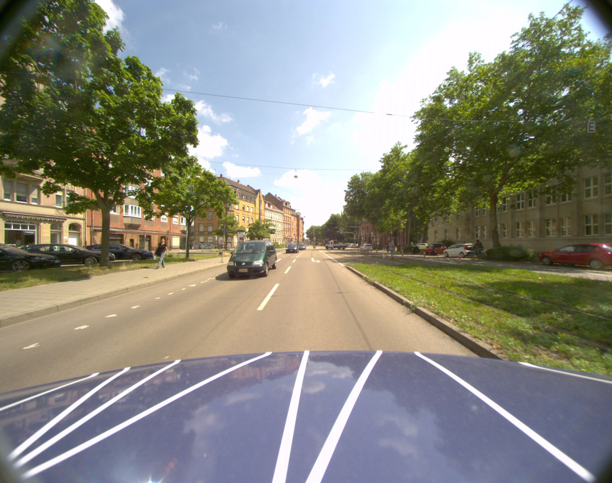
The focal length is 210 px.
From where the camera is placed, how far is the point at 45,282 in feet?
25.6

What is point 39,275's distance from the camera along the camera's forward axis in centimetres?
955

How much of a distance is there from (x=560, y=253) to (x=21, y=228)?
1840 inches

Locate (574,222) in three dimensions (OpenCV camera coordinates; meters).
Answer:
(26.06, -2.12, 20.95)

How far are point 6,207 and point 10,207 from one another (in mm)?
244

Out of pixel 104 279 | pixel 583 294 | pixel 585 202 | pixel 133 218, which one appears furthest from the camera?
pixel 133 218

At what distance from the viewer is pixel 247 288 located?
8.13 meters

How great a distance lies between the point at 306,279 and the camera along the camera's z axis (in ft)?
31.4

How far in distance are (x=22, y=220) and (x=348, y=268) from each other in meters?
29.7

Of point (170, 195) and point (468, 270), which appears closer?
point (468, 270)

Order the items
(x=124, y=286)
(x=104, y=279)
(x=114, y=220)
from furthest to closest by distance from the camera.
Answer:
(x=114, y=220) → (x=104, y=279) → (x=124, y=286)

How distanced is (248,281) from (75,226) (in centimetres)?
2862

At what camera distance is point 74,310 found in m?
5.67

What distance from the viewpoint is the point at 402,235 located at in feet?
231

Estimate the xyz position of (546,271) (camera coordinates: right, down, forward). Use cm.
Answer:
(1294, 151, 1161)

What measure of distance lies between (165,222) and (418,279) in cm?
4271

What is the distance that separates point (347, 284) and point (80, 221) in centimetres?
3196

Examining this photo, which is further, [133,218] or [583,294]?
[133,218]

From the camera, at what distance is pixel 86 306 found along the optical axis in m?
5.97

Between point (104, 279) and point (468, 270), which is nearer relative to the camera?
point (104, 279)

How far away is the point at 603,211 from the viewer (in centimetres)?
1914

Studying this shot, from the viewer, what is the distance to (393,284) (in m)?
7.62

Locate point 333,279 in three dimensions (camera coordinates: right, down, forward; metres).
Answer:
(1.17, 1.57, 9.41)
